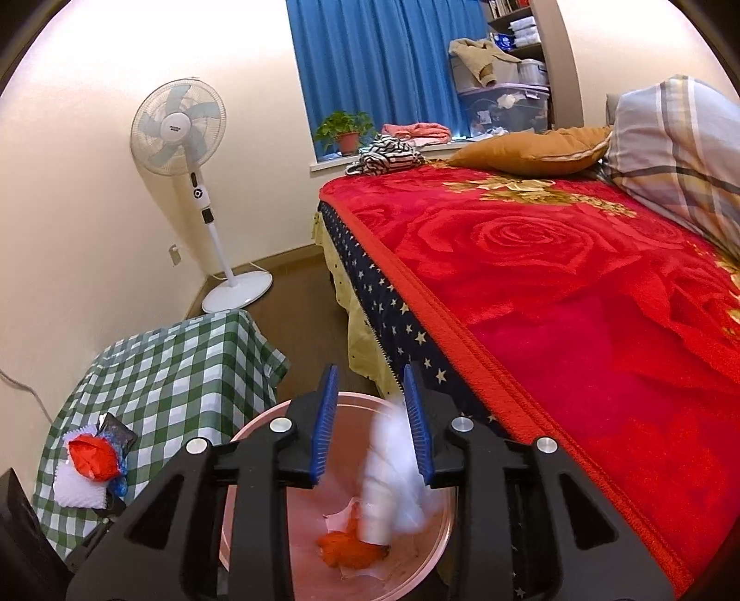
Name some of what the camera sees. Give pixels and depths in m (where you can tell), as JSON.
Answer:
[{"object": "bed", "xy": [577, 301], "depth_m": 0.171}, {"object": "white plastic bag", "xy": [393, 471]}]

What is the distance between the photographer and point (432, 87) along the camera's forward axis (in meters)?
1.765

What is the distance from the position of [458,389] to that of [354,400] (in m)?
0.166

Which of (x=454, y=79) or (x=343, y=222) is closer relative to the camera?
(x=343, y=222)

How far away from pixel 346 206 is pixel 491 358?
48.4cm

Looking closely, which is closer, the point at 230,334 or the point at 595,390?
the point at 595,390

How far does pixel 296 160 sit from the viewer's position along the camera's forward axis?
132.0cm

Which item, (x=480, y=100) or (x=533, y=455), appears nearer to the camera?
(x=533, y=455)

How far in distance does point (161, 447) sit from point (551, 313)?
440mm

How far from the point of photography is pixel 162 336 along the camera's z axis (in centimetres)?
47.3

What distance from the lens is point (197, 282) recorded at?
1.315m

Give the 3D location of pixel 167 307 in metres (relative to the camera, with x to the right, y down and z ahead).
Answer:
(-0.846, 0.014, 0.971)

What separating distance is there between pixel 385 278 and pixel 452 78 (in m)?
2.395

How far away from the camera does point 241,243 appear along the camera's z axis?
1.433 meters

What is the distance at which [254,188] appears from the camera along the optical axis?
1315 mm

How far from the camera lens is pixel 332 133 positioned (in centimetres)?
145.9

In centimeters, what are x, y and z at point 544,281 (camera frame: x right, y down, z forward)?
(14.0, -1.8, 19.8)

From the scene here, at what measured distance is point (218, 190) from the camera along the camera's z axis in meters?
1.250
